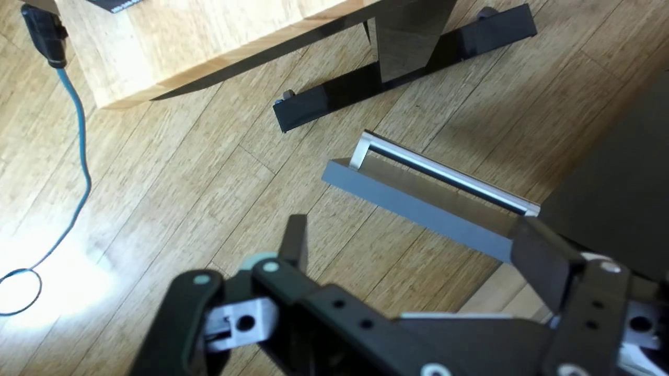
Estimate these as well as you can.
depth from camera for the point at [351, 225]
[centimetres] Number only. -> 107.4
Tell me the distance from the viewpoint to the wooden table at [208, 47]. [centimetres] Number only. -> 31.0
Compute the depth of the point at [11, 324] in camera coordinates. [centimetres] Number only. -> 126.7
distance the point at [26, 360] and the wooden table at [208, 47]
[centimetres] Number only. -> 150.6
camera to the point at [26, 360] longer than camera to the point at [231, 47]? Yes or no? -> yes
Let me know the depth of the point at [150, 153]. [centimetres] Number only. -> 113.7
